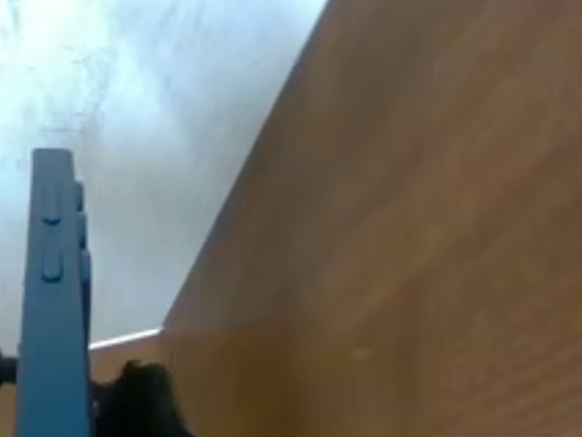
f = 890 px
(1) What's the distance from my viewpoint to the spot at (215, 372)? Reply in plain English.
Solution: It's 78.9 cm away.
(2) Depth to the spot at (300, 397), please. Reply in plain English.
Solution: It's roughly 63.2 cm from the lens.
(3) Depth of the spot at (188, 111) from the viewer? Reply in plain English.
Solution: It's roughly 55.0 cm from the lens.
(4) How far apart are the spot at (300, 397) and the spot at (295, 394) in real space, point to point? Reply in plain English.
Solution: Roughly 0.5 cm in a straight line.
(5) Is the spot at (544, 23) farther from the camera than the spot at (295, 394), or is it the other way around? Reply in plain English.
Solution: The spot at (295, 394), I'd say.
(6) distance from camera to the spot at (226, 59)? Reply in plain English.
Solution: 51.6 cm or so.
